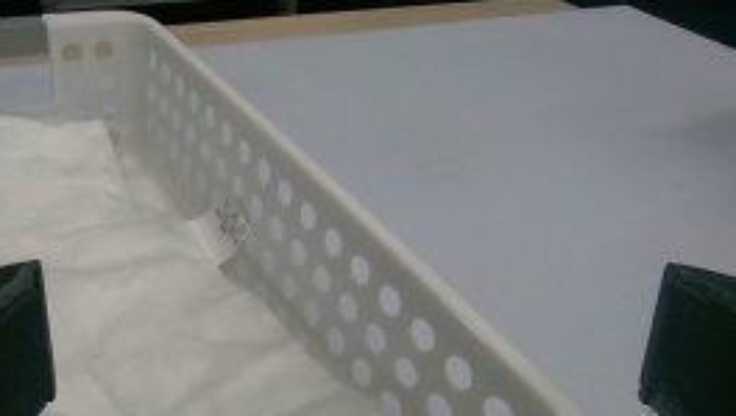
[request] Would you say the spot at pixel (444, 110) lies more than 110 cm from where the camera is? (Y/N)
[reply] N
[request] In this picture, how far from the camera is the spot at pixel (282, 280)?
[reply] 21.4 cm
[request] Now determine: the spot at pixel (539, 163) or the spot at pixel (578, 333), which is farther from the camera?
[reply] The spot at pixel (539, 163)
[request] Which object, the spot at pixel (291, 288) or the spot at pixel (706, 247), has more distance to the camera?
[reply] The spot at pixel (706, 247)
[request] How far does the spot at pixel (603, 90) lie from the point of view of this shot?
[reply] 52.1 cm
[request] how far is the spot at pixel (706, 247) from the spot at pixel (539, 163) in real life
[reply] 10.2 cm
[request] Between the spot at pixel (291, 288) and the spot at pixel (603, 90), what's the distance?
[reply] 39.7 cm
